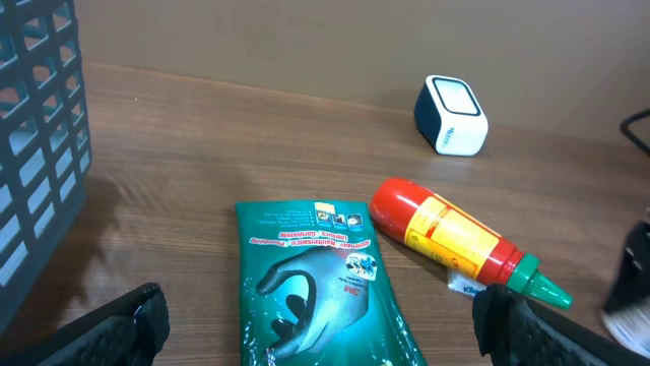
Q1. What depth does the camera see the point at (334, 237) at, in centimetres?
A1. 31.6 centimetres.

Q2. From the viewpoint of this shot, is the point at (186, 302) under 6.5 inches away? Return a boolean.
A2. False

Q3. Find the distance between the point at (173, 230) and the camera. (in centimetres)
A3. 30.3 centimetres.

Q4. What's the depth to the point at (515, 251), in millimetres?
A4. 275 millimetres.

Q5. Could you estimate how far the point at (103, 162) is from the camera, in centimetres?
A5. 35.6 centimetres.

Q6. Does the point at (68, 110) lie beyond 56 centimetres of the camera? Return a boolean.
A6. False

